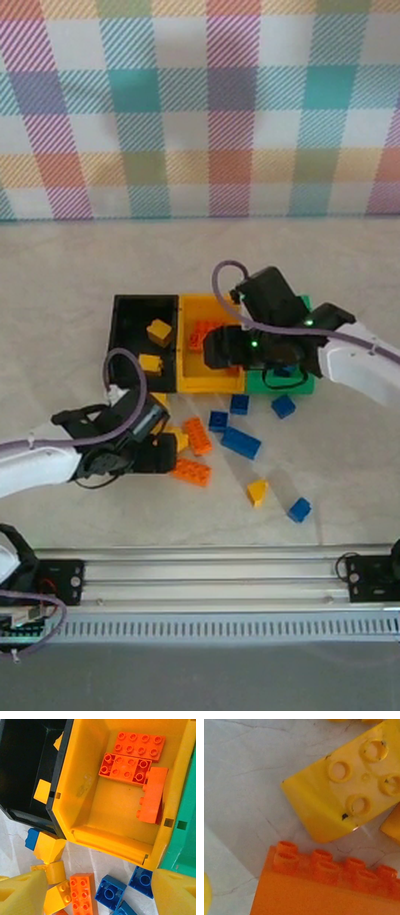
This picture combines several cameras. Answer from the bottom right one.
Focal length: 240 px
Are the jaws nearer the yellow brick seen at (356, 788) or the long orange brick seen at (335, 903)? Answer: the long orange brick
